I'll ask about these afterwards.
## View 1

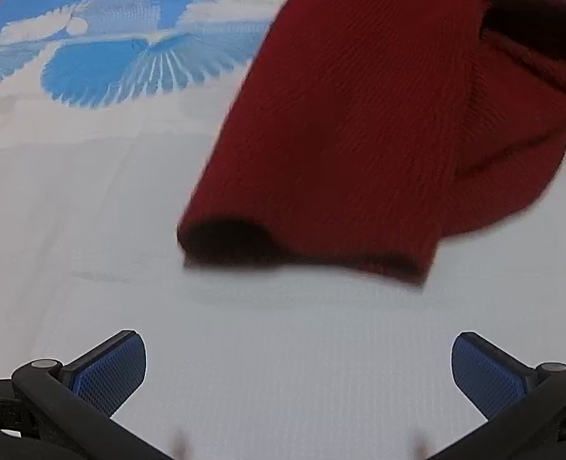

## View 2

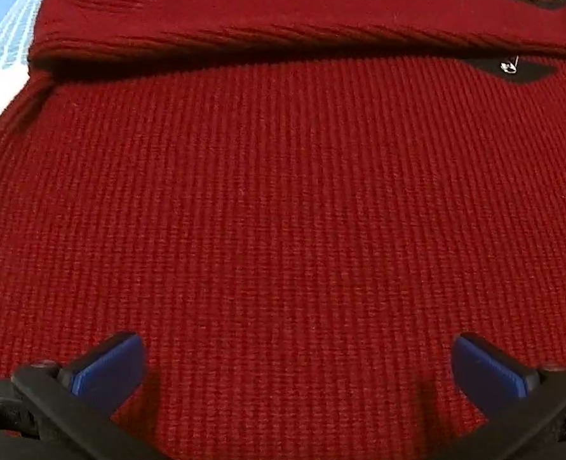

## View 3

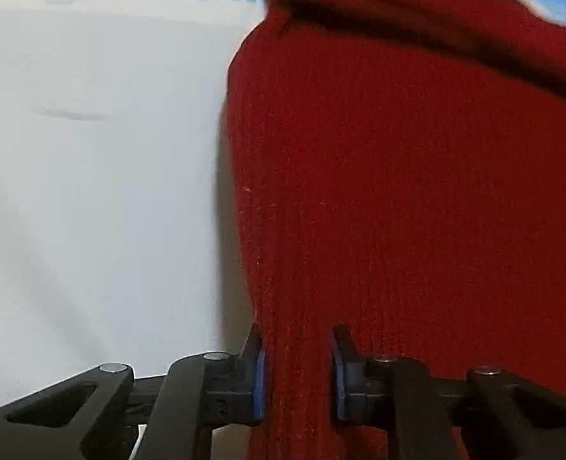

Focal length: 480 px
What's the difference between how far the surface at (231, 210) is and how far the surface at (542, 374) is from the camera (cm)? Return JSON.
{"result_cm": 5.7}

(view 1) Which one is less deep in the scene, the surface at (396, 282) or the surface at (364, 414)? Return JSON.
{"result": "surface at (364, 414)"}

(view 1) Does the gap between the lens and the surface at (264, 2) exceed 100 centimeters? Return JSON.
{"result": false}

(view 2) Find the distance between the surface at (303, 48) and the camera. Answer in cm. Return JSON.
{"result_cm": 27.9}

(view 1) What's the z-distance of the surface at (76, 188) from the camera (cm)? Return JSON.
{"result_cm": 36.8}

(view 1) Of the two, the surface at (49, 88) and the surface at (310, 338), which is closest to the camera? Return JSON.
{"result": "surface at (310, 338)"}

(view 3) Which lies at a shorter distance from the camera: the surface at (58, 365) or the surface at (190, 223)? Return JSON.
{"result": "surface at (58, 365)"}

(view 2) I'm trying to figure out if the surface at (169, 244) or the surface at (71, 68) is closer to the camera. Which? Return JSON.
{"result": "surface at (169, 244)"}

